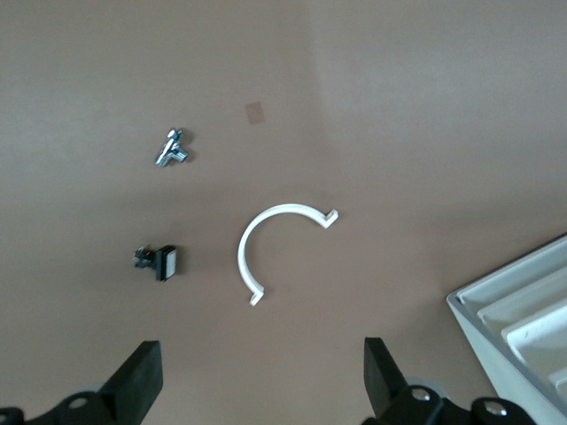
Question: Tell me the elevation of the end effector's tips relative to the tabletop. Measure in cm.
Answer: roughly 37.9 centimeters

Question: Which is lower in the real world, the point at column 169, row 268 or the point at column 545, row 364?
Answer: the point at column 169, row 268

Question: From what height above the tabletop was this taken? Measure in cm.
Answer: roughly 52.6 centimeters

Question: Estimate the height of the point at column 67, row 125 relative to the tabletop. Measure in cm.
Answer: roughly 0.0 centimeters

